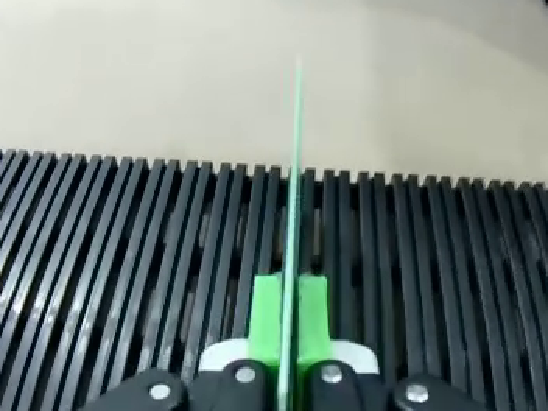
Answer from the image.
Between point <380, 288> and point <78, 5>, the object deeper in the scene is point <78, 5>.
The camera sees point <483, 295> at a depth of 210 mm.
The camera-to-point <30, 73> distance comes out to 336 mm.
